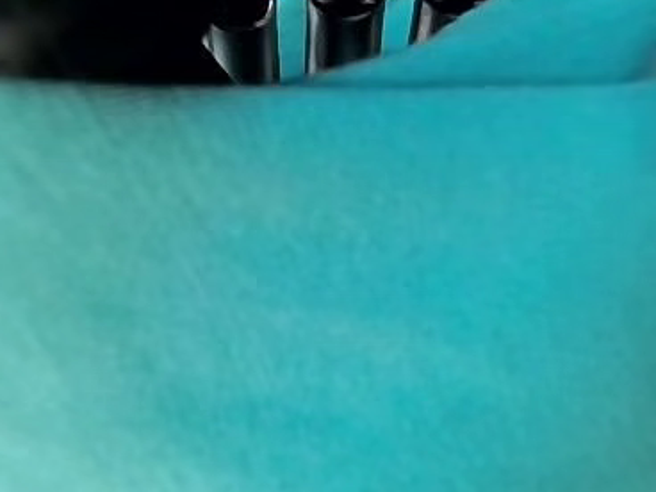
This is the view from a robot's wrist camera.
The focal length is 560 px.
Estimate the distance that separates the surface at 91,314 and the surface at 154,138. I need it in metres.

roughly 0.018 m

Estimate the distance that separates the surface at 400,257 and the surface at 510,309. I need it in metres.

roughly 0.015 m

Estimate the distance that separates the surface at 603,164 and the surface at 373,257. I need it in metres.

roughly 0.026 m

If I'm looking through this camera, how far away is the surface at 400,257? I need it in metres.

roughly 0.061 m

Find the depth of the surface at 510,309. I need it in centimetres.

roughly 6.4 cm

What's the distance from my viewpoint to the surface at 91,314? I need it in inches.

roughly 2.1 in

